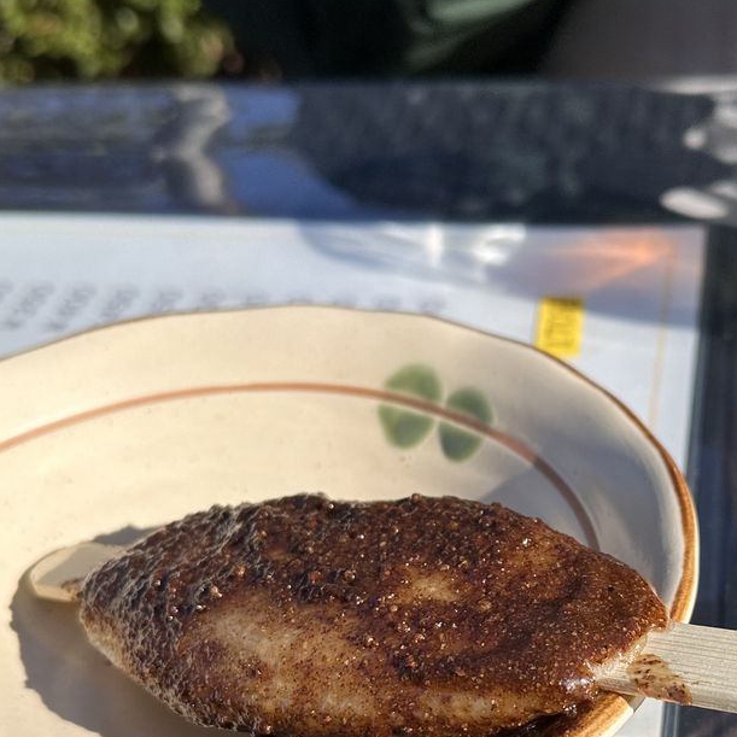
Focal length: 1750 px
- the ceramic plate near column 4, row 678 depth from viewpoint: 30 centimetres.
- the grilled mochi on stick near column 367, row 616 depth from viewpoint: 28 centimetres.
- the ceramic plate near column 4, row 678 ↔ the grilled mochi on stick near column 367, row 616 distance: 7 centimetres.
